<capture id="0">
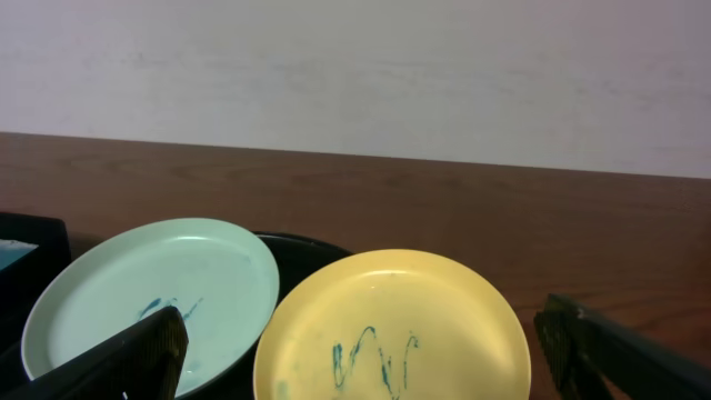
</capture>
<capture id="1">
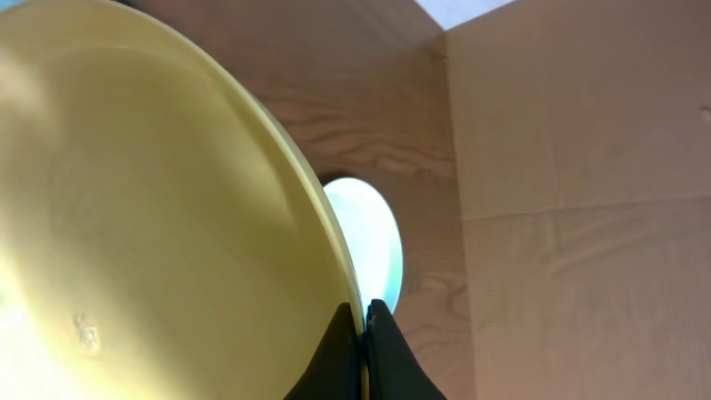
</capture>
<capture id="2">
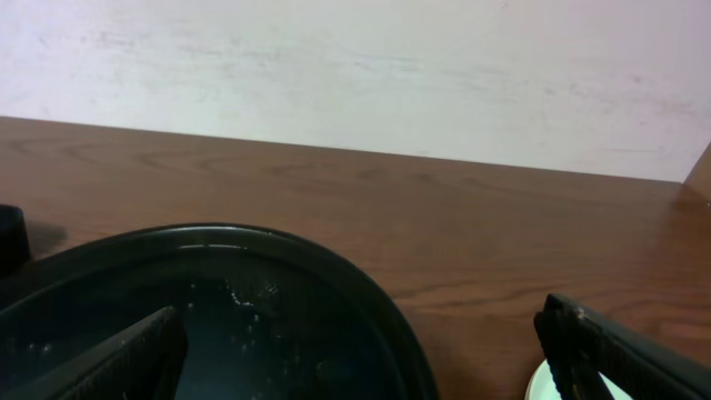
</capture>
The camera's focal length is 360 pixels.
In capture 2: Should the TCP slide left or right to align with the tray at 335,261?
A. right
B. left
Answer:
B
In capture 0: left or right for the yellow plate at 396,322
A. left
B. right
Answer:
B
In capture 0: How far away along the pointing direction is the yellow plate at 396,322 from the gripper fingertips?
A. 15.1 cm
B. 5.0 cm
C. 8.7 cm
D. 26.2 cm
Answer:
A
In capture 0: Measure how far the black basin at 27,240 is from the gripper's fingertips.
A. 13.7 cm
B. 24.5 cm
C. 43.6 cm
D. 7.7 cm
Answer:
C
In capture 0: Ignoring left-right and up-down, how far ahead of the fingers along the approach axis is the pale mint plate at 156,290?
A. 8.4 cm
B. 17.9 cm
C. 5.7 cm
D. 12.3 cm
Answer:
B
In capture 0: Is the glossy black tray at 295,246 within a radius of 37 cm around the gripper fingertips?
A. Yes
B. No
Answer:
A
